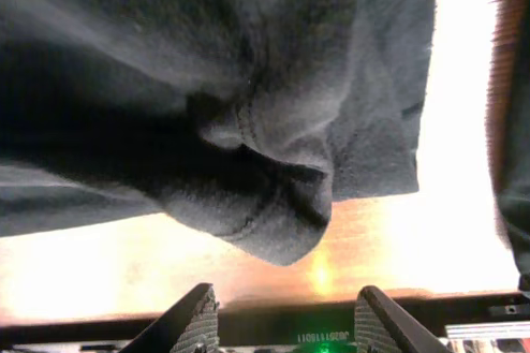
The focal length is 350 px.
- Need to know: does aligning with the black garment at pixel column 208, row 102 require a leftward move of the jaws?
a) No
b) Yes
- b
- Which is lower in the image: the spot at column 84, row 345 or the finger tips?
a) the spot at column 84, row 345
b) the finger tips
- a
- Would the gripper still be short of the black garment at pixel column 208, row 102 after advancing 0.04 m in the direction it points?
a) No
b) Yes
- a
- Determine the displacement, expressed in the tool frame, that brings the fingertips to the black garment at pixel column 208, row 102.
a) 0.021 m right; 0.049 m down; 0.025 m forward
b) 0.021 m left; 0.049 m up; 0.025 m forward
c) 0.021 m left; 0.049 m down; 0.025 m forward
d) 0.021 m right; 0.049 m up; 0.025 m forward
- b
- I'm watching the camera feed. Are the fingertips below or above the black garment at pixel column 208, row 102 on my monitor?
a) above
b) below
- b
